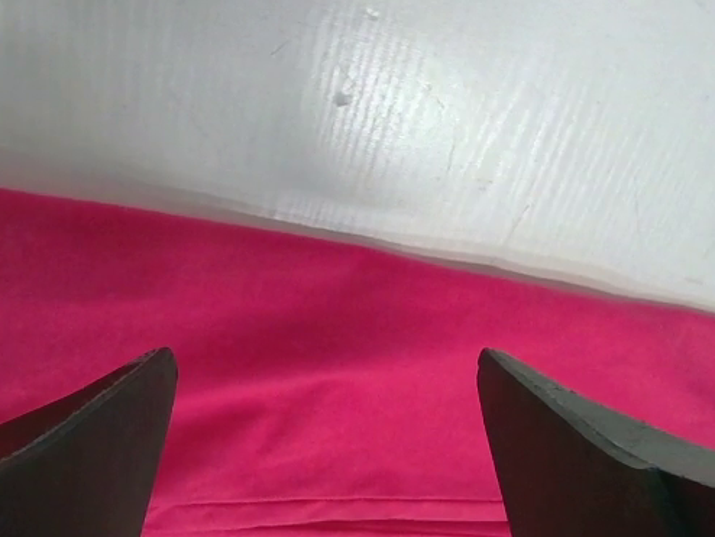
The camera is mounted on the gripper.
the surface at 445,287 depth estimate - 8 in
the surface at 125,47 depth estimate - 5 in
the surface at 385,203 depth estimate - 7 in
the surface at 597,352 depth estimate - 9 in
